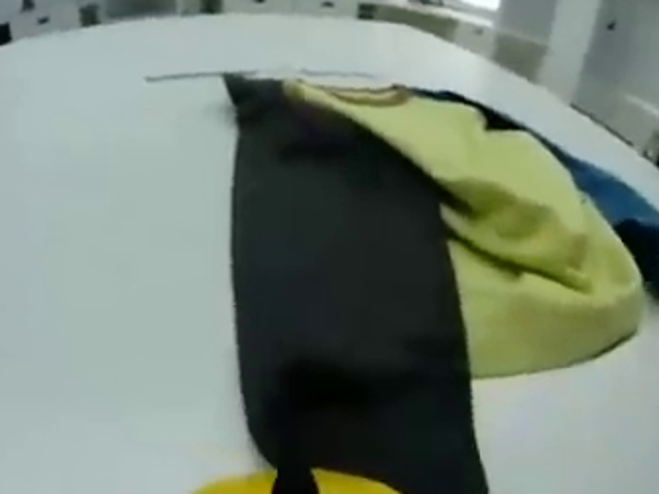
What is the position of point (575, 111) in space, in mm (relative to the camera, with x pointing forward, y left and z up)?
(654, -460, 264)

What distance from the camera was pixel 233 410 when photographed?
129 millimetres

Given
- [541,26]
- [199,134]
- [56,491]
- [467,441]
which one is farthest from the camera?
[541,26]

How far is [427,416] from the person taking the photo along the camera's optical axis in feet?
0.428

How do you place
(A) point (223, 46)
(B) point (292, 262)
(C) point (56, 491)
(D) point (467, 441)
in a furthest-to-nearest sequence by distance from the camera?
1. (A) point (223, 46)
2. (B) point (292, 262)
3. (D) point (467, 441)
4. (C) point (56, 491)

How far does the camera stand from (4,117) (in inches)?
12.79

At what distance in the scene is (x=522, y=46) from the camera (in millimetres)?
3305

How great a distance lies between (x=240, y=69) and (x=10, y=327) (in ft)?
1.368

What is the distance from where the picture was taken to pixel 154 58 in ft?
1.669

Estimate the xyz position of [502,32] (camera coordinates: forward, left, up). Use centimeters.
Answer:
(282.8, -140.3, 174.2)

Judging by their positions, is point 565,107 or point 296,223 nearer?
point 296,223

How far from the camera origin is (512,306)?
6.68 inches

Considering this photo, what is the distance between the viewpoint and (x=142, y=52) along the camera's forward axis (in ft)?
1.767

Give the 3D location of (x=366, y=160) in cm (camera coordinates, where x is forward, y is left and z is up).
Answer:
(24.9, -2.3, 5.3)

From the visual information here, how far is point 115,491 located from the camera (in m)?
0.097

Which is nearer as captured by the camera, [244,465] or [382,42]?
[244,465]

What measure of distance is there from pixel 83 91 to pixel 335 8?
2.277 meters

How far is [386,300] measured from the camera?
16.8 cm

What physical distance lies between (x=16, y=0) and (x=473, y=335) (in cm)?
253.9

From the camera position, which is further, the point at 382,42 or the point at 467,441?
the point at 382,42

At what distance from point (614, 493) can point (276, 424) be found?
0.455ft

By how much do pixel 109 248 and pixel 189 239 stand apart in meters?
0.041

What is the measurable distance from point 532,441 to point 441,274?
0.084m
